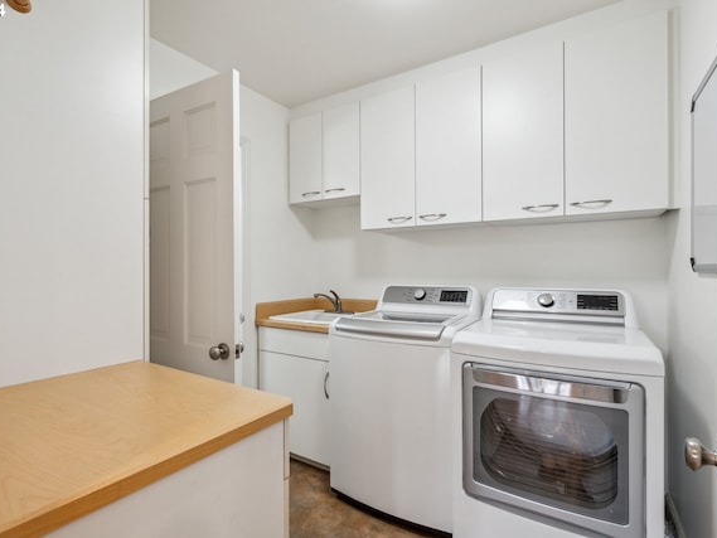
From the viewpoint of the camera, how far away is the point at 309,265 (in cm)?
291

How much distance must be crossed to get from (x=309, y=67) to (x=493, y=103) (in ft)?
3.77

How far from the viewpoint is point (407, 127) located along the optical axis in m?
2.18

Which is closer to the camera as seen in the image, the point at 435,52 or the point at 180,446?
the point at 180,446

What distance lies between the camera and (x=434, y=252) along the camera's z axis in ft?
7.99

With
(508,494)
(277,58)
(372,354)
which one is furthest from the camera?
(277,58)

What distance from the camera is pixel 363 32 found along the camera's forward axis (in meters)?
1.97

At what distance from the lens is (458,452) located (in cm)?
153

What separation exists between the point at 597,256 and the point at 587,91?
2.67ft

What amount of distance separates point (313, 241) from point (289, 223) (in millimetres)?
273

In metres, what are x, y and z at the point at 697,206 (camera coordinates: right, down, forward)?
(1.15, -0.21, 1.27)

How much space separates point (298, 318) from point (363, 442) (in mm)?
1002

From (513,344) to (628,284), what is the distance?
0.92 meters

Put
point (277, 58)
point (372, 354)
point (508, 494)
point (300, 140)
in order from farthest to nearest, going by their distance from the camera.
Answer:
point (300, 140)
point (277, 58)
point (372, 354)
point (508, 494)

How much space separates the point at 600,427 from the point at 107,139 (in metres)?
1.92

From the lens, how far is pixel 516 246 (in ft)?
7.13

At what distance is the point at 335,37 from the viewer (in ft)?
6.58

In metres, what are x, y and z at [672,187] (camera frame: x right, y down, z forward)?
(1.31, -0.34, 1.57)

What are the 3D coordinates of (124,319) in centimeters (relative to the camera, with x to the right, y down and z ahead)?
(-78, 17, 121)

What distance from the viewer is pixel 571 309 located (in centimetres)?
181

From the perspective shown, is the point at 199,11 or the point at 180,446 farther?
the point at 199,11

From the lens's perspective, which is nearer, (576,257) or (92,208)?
(92,208)

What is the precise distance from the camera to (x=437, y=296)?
87.2 inches
